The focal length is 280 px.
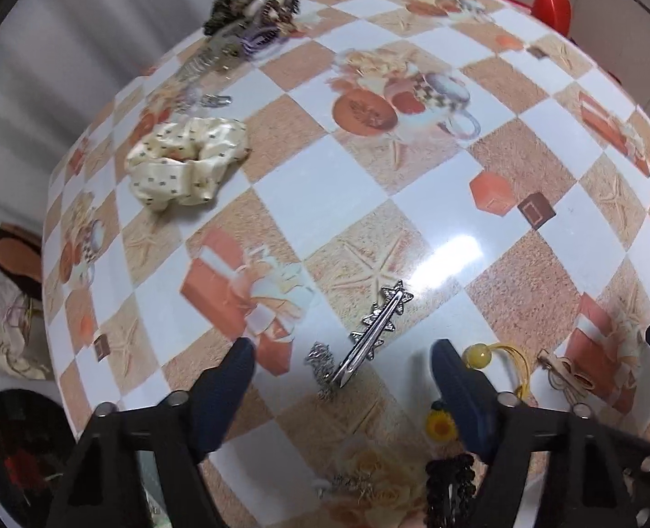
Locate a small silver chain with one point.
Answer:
[323, 364]

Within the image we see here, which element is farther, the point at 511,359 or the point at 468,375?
the point at 511,359

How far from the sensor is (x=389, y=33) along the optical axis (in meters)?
0.204

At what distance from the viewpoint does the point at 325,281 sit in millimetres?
157

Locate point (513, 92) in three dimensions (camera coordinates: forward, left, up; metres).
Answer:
(0.161, -0.154, 0.145)

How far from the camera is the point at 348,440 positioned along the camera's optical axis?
0.435 ft

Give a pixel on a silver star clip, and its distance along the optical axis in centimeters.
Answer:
(380, 325), 14.1 centimeters

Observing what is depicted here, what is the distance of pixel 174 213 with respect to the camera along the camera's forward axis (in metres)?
0.196

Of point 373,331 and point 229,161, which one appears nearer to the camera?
point 373,331

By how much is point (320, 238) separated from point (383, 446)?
0.125m

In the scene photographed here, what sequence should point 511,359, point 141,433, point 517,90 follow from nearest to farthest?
point 141,433, point 511,359, point 517,90

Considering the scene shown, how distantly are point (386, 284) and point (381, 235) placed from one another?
2.8 centimetres

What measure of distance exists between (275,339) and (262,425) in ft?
0.179

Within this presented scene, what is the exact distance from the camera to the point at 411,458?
122 millimetres

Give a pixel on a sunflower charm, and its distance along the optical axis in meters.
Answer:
(440,425), 0.121 meters

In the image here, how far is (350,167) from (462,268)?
0.093 metres

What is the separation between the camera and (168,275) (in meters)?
0.183

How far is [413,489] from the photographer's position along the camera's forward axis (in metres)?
0.116

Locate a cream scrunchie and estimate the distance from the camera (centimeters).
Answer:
(186, 162), 15.6 centimeters

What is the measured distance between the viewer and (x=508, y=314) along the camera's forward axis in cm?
13.0

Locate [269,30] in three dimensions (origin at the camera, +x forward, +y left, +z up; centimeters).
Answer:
(22.9, 6.7, 26.2)

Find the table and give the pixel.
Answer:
(430, 212)
